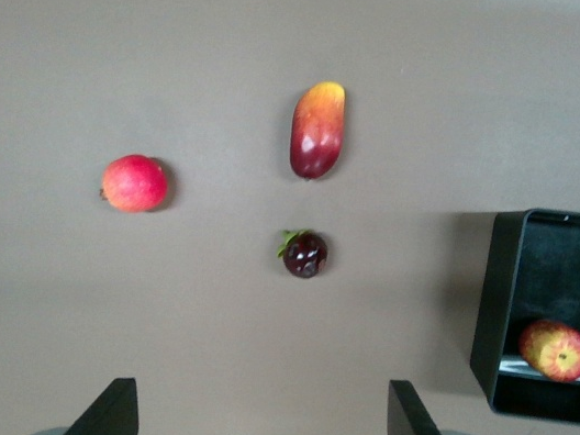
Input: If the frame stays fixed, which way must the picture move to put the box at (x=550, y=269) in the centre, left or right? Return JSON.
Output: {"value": "left"}
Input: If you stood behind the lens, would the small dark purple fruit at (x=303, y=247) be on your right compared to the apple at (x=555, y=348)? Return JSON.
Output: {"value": "no"}
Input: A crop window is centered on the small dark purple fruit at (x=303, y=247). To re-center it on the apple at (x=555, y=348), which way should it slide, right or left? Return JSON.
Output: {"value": "right"}
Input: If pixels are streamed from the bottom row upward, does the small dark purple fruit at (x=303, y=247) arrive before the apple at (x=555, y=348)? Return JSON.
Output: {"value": "no"}
